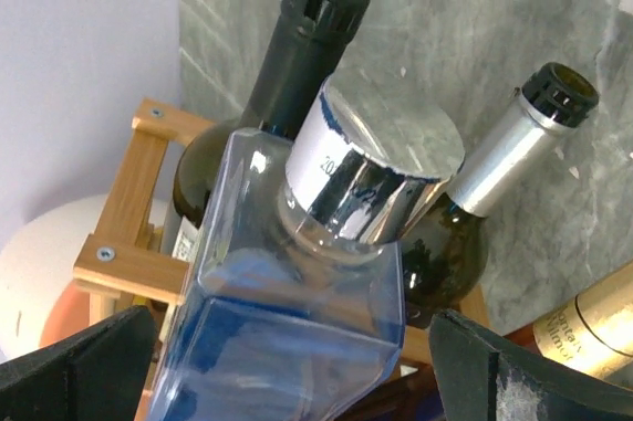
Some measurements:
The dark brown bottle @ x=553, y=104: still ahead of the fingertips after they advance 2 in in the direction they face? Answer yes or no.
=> Yes.
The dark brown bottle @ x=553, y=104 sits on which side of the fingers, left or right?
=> Right!
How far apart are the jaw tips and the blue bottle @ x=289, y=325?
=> Distance is 0.041 m.
